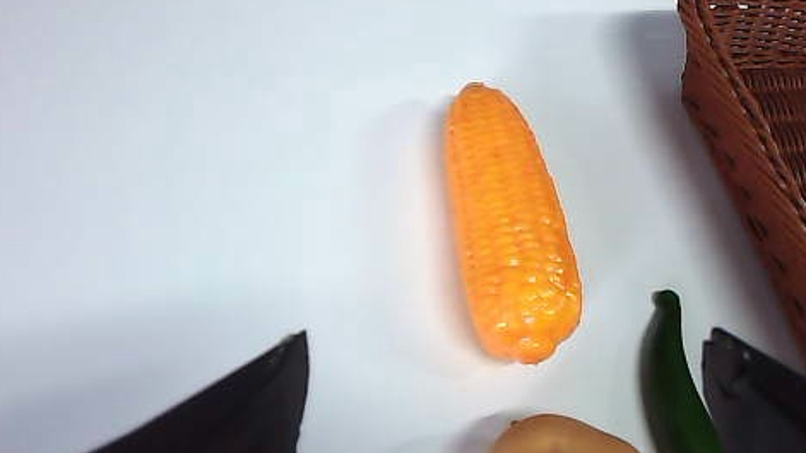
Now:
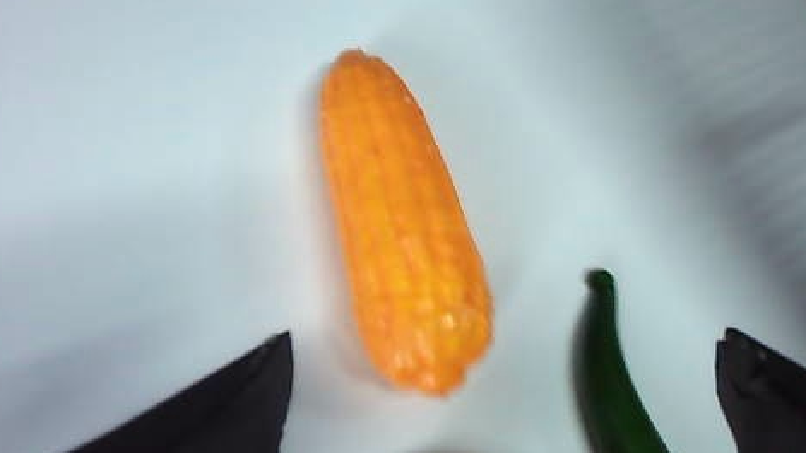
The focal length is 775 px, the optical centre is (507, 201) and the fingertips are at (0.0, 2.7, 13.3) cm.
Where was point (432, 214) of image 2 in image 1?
[540, 209]
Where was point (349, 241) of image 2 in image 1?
[468, 226]
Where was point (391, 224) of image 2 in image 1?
[505, 213]
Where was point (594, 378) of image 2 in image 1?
[659, 377]
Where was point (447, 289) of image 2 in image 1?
[549, 270]
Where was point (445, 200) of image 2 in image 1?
[551, 200]
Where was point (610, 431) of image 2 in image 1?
[671, 421]
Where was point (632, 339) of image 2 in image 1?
[692, 352]
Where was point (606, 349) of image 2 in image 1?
[672, 350]
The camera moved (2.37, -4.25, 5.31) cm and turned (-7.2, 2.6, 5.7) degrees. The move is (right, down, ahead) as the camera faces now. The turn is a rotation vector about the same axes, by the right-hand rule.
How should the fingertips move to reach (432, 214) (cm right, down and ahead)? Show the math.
Same point in image 1: (540, 209)
Lens distortion: small
Without the rotation = (540, 209) rotated by (7.2, -2.6, -5.7) degrees = (501, 110)
Shift in y = 110 - 214 = -104 px
Pixels from centre = 110 - 201 = -91 px
Depth = (focal length · move down - pixels from centre · move ahead) / shift = (775 · (-4.25) - (-91) · 5.31) / (-104) = (-3293.75 - (-483.21)) / (-104) = -2810.54 / (-104) = 27.0 cm
Right of the camera = (x - centre x) · depth / focal length = (432 - 507) · 27.0 / 775 = -2.6 cm
Down from the camera = (y - centre y) · depth / focal length = (214 - 201) · 27.0 / 775 = 0.5 cm
From the fingertips = (right, down, depth) - fingertips = (-2.6, 0.5, 27.0) - (0.0, 2.7, 13.3) = (-2.6, -2.2, 13.7) cm
If I closed now, would that point be between the fingertips? no
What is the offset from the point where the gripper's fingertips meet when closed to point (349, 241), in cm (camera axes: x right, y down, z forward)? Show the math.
Same point in image 1: (468, 226)
Lens distortion: small
Without the rotation = (468, 226) rotated by (7.2, -2.6, -5.7) degrees = (430, 134)
Shift in y = 134 - 241 = -107 px
Pixels from centre = 134 - 201 = -67 px
Depth = (focal length · move down - pixels from centre · move ahead) / shift = (775 · (-4.25) - (-67) · 5.31) / (-107) = (-3293.75 - (-355.77)) / (-107) = -2937.98 / (-107) = 27.5 cm
Right of the camera = (x - centre x) · depth / focal length = (349 - 507) · 27.5 / 775 = -5.6 cm
Down from the camera = (y - centre y) · depth / focal length = (241 - 201) · 27.5 / 775 = 1.4 cm
From the fingertips = (right, down, depth) - fingertips = (-5.6, 1.4, 27.5) - (0.0, 2.7, 13.3) = (-5.6, -1.3, 14.2) cm
If I closed now, would that point be between the fingertips? no
